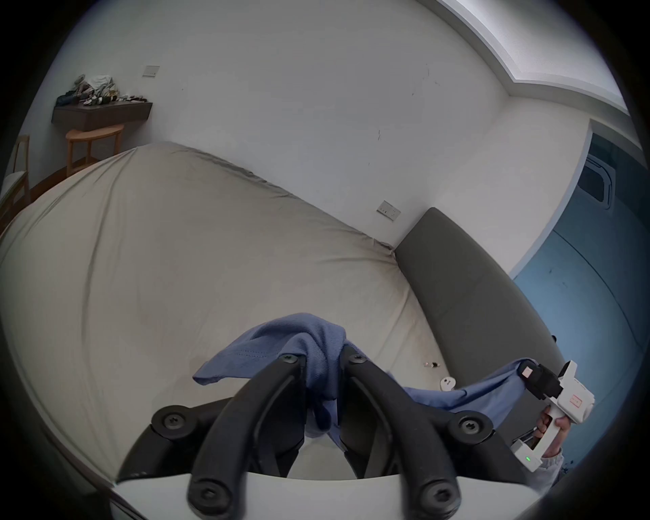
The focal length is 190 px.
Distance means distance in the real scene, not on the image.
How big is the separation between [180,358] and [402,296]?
1.050m

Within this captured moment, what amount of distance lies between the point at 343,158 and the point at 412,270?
88.7 cm

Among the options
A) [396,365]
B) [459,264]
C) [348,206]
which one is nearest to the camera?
[396,365]

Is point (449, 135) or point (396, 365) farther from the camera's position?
point (449, 135)

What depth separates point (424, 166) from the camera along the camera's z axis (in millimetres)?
1165

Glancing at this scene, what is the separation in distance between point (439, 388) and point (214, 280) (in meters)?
0.930

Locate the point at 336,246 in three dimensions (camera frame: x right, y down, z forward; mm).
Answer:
(60, -80, 1039)

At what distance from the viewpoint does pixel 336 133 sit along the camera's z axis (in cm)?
103.7

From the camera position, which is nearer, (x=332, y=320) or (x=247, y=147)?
(x=332, y=320)

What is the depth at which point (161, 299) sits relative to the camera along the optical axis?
0.340m

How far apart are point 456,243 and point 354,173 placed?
0.794 metres

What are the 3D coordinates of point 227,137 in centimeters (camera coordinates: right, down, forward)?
(-63.8, -80.5, 98.4)

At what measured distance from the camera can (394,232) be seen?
58.52 inches

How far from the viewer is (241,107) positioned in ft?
2.878

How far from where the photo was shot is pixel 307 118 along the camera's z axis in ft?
3.186

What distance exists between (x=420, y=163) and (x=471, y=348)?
47.33 inches

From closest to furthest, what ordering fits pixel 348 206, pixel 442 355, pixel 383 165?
1. pixel 442 355
2. pixel 383 165
3. pixel 348 206

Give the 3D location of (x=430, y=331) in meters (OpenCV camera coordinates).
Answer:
(0.566, 0.384, 0.899)

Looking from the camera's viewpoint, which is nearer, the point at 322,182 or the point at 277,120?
the point at 277,120

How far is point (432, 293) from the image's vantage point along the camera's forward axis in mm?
1024

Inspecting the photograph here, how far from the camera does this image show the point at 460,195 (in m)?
1.124

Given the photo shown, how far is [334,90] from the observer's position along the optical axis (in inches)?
34.17

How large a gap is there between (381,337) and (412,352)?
0.593ft
